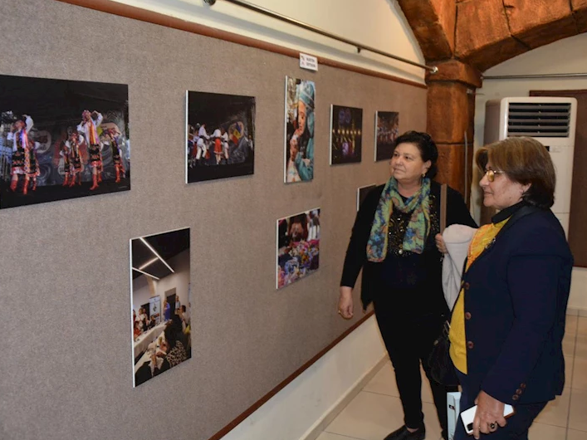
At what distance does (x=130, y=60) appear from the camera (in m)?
1.56

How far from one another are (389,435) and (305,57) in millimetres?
1834

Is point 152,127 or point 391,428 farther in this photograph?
point 391,428

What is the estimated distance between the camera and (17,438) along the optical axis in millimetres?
1349

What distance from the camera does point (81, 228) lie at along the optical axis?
1460 millimetres

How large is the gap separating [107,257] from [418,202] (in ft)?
4.41

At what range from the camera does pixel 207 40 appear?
73.3 inches

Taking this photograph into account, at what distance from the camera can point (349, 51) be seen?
299 centimetres

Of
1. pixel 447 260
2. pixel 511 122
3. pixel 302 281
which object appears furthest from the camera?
pixel 511 122

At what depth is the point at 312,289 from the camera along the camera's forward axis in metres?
2.80

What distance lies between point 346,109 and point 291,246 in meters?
0.84

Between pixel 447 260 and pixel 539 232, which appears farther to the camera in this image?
pixel 447 260

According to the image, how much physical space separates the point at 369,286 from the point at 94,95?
1.54m

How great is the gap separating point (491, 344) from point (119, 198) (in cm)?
110

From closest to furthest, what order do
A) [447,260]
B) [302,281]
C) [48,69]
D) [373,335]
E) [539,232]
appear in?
[48,69]
[539,232]
[447,260]
[302,281]
[373,335]

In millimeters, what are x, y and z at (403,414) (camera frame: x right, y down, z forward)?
(568, 1002, 3048)

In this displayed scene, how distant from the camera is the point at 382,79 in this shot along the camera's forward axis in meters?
3.41

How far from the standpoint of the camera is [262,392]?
2413 millimetres

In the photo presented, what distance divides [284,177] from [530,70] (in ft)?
11.2

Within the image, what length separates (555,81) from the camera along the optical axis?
4880 mm

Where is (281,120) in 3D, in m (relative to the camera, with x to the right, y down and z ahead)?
(-0.05, -0.39, 2.34)

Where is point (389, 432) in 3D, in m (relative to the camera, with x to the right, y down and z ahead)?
(0.49, 1.08, 3.02)

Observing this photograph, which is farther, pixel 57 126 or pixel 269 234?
pixel 269 234
